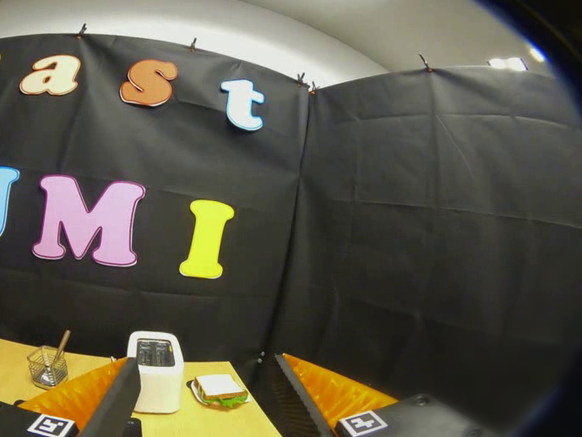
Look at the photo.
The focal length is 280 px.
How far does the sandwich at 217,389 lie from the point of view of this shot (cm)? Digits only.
51.9
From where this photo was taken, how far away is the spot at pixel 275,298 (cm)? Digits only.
113.1
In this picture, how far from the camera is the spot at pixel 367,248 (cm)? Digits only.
97.8
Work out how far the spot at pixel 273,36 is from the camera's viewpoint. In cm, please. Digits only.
143.4
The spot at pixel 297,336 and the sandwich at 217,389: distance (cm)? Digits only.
53.5
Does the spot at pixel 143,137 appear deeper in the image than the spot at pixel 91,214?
yes
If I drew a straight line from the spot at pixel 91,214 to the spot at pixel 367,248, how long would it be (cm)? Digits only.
98.5
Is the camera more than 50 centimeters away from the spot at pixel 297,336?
yes
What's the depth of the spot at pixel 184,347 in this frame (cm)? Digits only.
88.4
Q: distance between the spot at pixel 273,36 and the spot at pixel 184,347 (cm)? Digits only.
205.6
